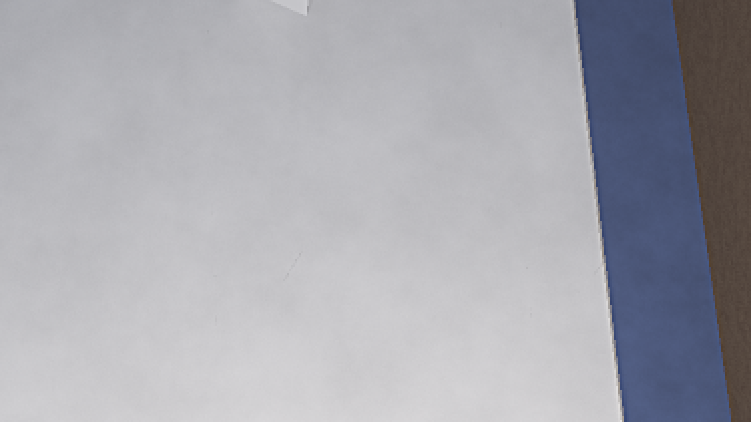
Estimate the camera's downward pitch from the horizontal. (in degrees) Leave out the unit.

72

